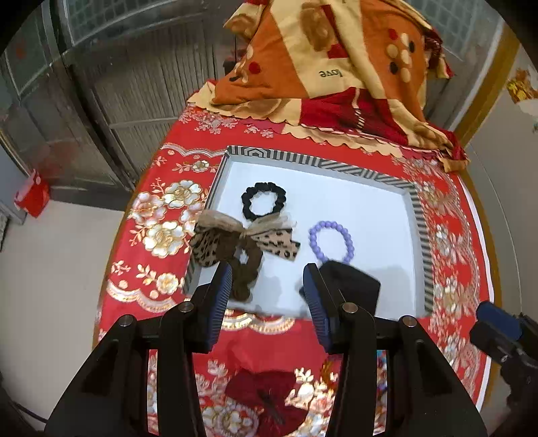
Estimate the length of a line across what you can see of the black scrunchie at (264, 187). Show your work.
Actual size ≈ 6.3 cm
Opposite edges: (243, 205), (285, 191)
Size in pixels = √((285 − 243)² + (205 − 191)²) = 44 px
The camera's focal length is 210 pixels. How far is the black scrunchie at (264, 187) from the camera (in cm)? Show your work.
Depth = focal length × actual size ÷ size in pixels = 210 × 6.3 ÷ 44 = 30.1 cm
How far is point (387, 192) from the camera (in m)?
0.328
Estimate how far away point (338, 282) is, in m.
0.202
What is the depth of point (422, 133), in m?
0.384
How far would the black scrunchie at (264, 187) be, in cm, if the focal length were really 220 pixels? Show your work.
Depth = focal length × actual size ÷ size in pixels = 220 × 6.3 ÷ 44 = 31.5 cm
